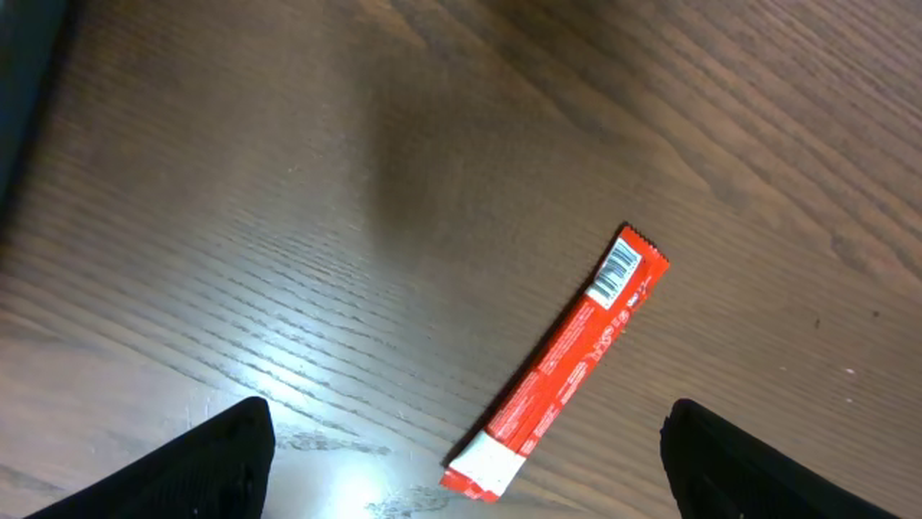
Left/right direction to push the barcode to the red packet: left.
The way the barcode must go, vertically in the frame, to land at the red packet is down.
